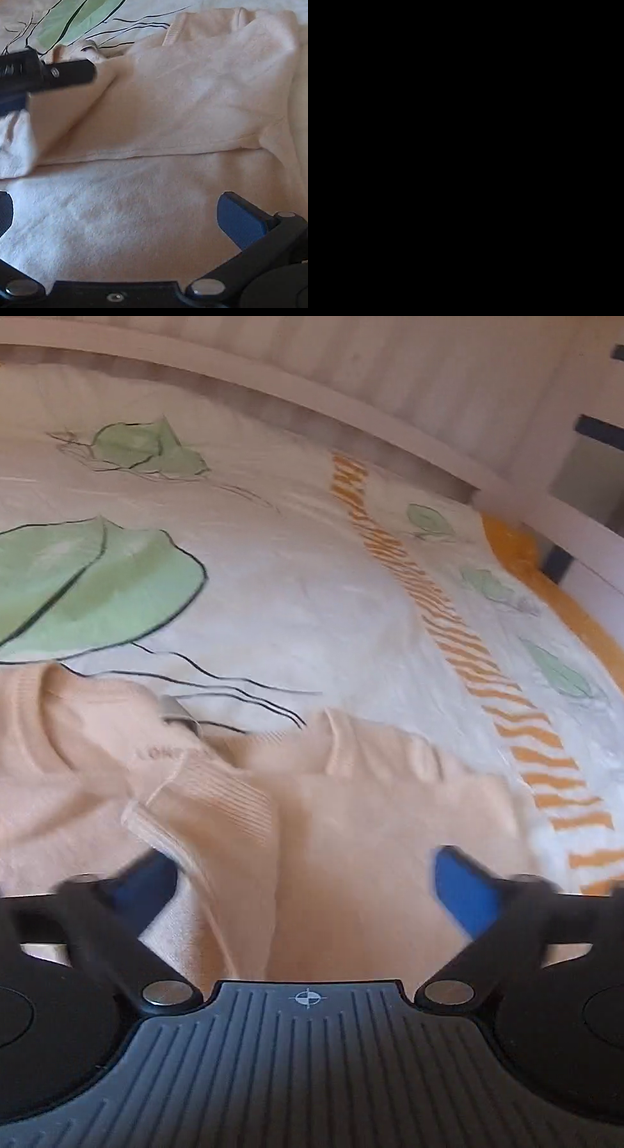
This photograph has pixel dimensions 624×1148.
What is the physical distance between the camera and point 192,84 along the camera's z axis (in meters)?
0.240

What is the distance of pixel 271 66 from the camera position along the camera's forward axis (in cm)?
21.8

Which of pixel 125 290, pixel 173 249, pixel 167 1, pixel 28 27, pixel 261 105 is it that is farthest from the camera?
pixel 28 27

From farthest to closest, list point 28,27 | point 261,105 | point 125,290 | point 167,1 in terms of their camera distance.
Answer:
point 28,27 → point 167,1 → point 261,105 → point 125,290

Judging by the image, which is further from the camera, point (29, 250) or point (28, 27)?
point (28, 27)

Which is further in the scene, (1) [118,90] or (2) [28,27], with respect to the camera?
(2) [28,27]

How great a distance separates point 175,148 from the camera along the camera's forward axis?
0.213m

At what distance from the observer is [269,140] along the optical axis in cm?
18.7

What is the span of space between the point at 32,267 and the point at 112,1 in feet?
1.223

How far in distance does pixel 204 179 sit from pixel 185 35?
0.506ft

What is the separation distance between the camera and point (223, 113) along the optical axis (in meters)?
0.206

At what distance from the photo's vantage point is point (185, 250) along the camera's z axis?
6.76 inches

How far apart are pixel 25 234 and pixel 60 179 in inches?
2.04

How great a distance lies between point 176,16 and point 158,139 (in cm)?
15.6

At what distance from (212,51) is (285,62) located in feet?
0.218

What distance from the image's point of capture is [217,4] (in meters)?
0.316

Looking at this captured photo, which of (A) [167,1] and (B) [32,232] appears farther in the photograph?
(A) [167,1]

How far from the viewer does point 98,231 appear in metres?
0.197

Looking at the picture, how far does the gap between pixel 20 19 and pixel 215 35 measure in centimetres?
46.8

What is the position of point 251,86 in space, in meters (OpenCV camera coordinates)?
(0.070, -0.046, 0.213)

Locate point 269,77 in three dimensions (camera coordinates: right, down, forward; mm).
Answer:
(84, -53, 212)

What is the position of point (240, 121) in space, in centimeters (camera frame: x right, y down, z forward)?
(5.6, -2.0, 19.8)

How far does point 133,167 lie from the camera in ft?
0.720
